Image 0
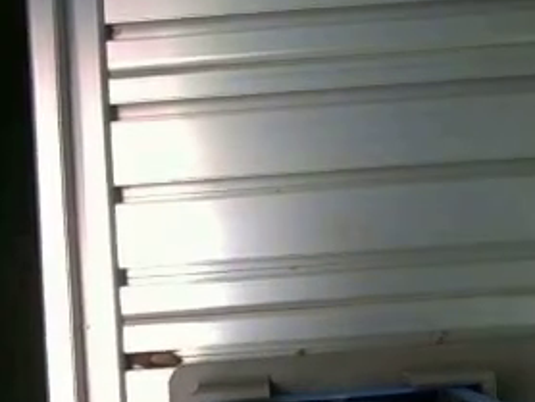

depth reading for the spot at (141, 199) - 0.36 m
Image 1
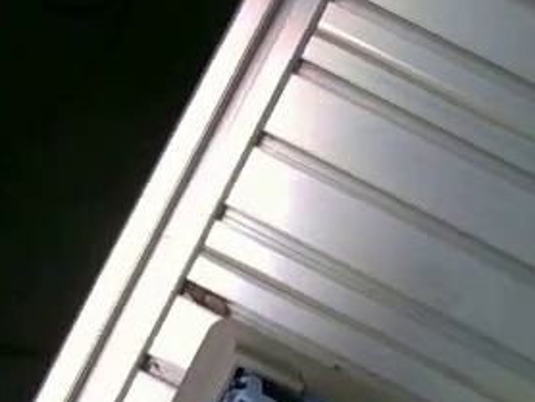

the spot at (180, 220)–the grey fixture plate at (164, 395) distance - 0.08 m
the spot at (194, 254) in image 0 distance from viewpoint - 0.36 m
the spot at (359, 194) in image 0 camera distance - 0.36 m
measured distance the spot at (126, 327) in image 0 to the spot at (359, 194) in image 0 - 0.13 m
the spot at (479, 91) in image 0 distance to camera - 0.37 m
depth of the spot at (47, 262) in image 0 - 0.36 m
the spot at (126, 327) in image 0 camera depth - 0.36 m
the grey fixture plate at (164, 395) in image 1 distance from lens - 0.35 m
